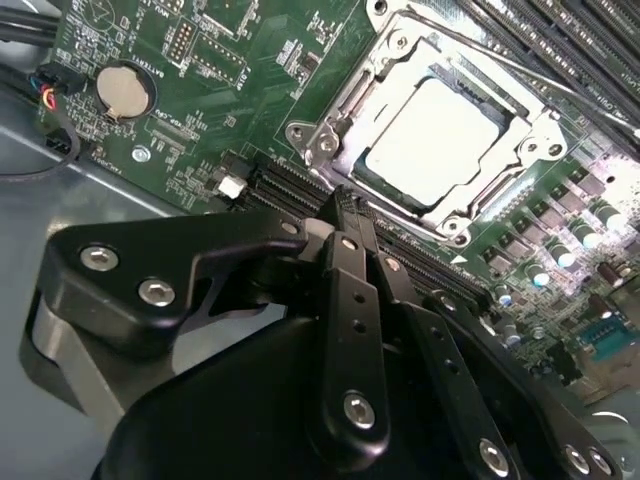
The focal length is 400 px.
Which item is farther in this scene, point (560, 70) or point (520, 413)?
point (560, 70)

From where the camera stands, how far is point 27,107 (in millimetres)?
175

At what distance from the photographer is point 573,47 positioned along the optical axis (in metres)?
0.143

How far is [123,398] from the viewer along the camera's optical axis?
62 mm

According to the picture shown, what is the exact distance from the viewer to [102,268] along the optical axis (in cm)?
6.9

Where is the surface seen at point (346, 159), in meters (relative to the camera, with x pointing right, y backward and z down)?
(0.012, -0.165, -0.033)

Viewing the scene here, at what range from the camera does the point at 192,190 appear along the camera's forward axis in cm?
18.3

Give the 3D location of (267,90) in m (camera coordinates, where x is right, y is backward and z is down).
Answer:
(-0.020, -0.157, -0.059)

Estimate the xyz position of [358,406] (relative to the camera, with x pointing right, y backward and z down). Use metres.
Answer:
(0.006, -0.064, 0.027)

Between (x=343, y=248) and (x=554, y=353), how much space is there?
0.602 ft

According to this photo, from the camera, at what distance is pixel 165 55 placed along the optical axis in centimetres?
15.2

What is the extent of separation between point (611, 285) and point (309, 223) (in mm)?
161

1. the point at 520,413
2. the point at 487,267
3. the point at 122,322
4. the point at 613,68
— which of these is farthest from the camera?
the point at 487,267

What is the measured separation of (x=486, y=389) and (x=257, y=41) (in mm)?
138

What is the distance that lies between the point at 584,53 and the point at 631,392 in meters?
0.170

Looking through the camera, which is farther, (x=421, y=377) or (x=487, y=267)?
(x=487, y=267)

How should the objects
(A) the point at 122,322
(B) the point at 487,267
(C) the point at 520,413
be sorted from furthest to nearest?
(B) the point at 487,267, (C) the point at 520,413, (A) the point at 122,322

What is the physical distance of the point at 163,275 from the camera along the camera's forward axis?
0.244ft

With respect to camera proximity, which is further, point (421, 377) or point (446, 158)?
point (446, 158)

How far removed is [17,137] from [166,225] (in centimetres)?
12.6

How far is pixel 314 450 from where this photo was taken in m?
0.061

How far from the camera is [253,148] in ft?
0.561

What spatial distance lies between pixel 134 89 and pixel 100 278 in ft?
0.370
